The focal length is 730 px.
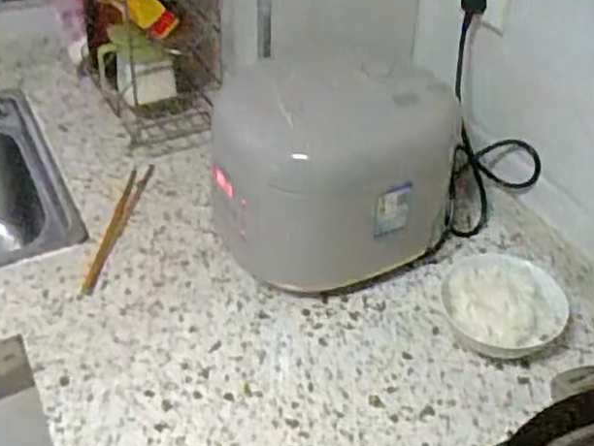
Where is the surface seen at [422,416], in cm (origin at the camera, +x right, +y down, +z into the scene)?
(12.3, 18.7, 72.1)

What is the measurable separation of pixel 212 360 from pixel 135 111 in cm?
45.0

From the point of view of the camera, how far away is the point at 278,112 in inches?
34.89

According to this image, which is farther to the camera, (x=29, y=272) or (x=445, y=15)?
(x=445, y=15)

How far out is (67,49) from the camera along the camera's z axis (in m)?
1.15

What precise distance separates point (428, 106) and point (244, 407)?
381 mm

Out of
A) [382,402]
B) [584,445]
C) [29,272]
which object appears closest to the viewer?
[584,445]

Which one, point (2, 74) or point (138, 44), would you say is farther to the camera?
point (2, 74)

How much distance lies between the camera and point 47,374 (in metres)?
0.74

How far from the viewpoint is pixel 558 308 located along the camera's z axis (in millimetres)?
746

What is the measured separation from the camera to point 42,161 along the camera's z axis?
0.99 m

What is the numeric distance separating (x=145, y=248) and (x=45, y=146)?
0.26 meters

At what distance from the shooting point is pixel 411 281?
0.85 meters

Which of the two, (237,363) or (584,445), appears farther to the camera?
(237,363)

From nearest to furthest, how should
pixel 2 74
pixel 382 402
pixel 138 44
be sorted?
pixel 382 402 → pixel 138 44 → pixel 2 74

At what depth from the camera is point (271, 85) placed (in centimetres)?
85.8

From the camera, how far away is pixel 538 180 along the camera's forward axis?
35.33 inches

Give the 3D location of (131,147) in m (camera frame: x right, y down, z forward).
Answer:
(-0.231, -0.106, 1.030)

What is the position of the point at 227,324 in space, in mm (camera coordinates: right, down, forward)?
(-74, 108, 801)

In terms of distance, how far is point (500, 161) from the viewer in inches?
35.74

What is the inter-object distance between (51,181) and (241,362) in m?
0.38

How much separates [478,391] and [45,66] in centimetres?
83.2

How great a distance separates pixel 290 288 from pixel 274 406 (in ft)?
0.48
